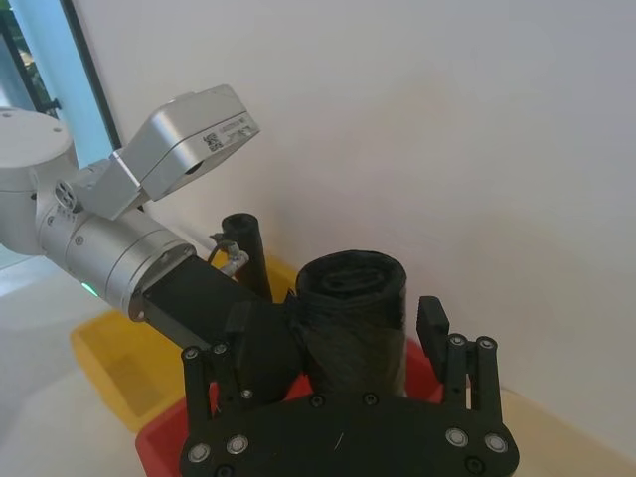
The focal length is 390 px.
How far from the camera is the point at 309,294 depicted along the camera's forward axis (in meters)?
0.168

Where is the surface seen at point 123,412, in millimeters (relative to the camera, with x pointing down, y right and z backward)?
(160, -179, -353)

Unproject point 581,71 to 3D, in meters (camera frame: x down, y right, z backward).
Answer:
(-0.092, 0.144, -0.212)

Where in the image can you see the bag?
(354, 307)

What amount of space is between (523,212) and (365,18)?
0.614ft

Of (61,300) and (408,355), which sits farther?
(61,300)

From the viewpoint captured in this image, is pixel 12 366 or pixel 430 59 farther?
pixel 12 366

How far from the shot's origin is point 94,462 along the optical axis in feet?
1.267

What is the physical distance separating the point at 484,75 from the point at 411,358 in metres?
0.263

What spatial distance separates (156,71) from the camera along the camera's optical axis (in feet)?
1.919

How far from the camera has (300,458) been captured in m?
0.097

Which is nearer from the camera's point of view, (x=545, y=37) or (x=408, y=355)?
(x=545, y=37)

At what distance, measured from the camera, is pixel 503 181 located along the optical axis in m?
0.268

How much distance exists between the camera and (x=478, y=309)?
0.326 meters

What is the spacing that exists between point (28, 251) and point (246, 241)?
207 millimetres

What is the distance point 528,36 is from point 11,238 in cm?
34.3

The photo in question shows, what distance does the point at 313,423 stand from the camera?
0.107m

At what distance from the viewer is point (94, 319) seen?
0.451 metres
